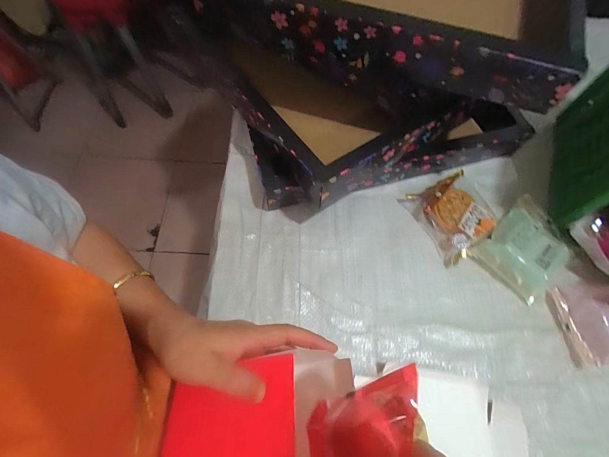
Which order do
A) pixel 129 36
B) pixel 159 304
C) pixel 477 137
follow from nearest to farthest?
pixel 159 304, pixel 477 137, pixel 129 36

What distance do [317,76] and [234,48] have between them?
14.3 cm

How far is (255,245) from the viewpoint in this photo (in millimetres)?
441

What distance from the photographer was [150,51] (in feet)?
3.961

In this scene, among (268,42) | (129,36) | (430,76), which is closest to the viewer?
(430,76)

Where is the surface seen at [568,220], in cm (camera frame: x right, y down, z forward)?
(35.4, -1.1, 41.3)

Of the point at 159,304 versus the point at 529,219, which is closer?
the point at 159,304

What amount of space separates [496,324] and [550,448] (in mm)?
140

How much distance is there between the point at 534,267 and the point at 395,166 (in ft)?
0.754

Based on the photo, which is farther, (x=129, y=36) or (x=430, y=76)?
(x=129, y=36)

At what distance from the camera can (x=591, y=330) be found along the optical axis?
1.254ft

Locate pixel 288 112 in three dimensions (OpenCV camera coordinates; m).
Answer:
(-0.024, -0.181, 0.480)

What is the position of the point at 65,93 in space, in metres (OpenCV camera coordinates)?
(-0.997, -0.561, 1.282)

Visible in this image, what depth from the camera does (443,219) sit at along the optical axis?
0.451m

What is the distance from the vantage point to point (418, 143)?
430 mm

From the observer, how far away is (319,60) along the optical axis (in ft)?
1.307

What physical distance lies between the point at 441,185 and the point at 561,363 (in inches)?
10.72

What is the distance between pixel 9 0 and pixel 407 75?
1574mm

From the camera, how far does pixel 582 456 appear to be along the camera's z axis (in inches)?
13.83

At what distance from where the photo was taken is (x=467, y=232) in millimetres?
436

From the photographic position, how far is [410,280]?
442 mm

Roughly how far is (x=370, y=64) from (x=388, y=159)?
11.8 cm
